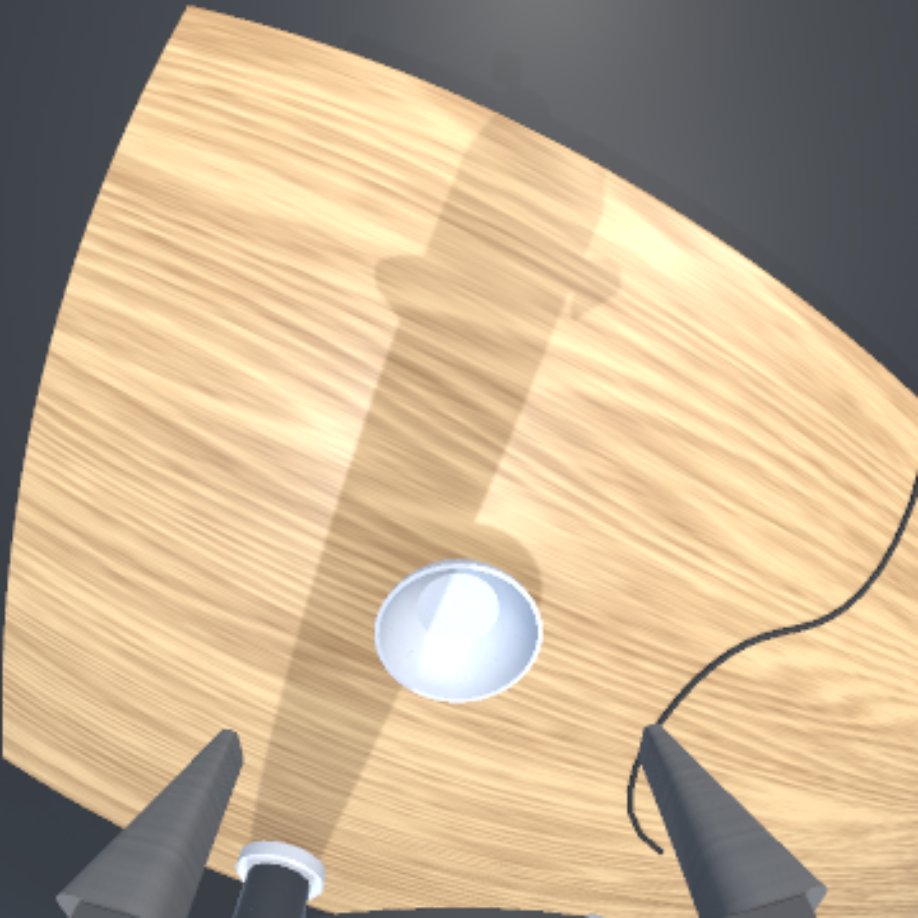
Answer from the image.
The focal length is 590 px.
does the bowl @ (457, 631) fall within 50 centimeters of gripper tips
=> yes
Gripper-frame vertical error to the spot at pixel (136, 182)?
=> up: 17.4 centimeters
How far is it from the fingertips to the spot at pixel (773, 687)?
=> 42.9 centimeters
